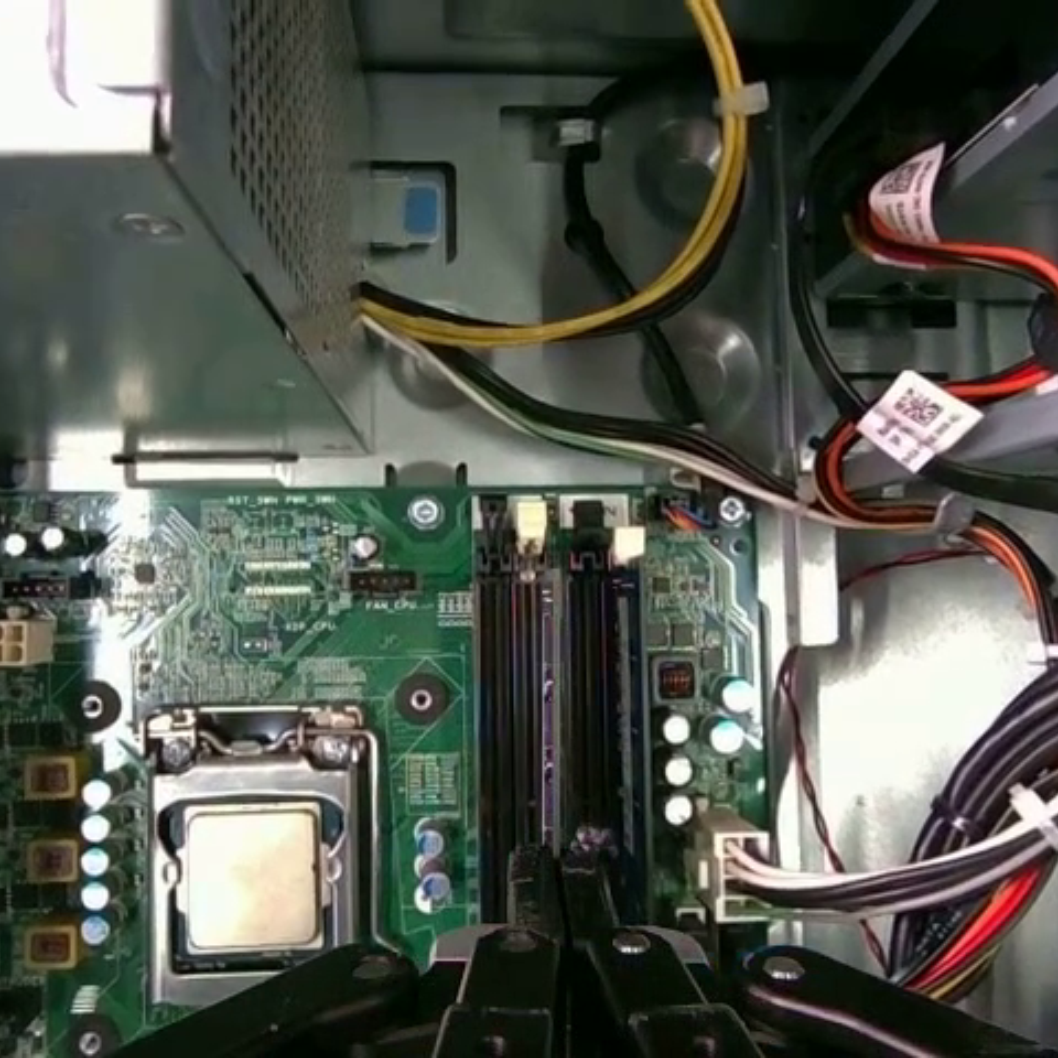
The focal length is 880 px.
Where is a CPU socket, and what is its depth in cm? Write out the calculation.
Pixel: (265, 816)
Opposite edges: (150, 858), (375, 854)
Apparent span = √((375 − 150)² + (858 − 854)²) = 225 px
Physical span ≈ 5.0 cm
Distance from the camera = focal length × physical span / apparent span = 880 × 5.0 / 225 = 19.6 cm
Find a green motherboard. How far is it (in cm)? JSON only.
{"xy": [49, 677], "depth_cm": 20.0}
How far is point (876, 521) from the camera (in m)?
0.191
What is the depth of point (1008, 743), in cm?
16.1
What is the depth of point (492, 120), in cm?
22.4
